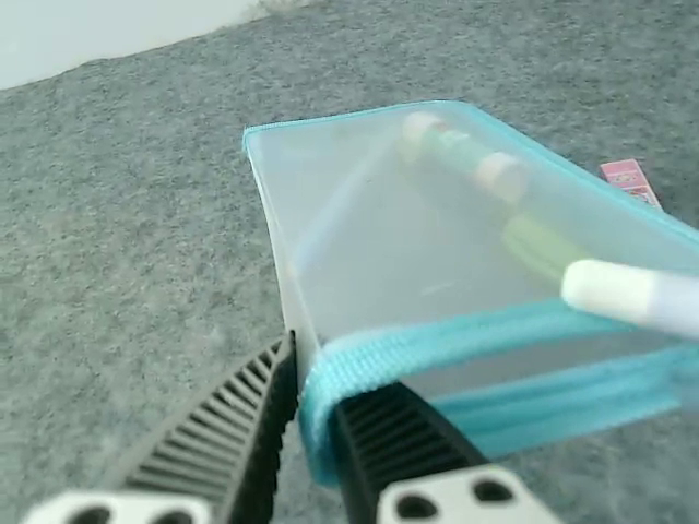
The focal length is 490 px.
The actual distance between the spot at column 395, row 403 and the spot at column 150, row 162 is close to ten inches.
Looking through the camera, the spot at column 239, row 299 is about nine inches away.
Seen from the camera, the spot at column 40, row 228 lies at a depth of eleven inches.
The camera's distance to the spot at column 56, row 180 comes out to twelve inches.
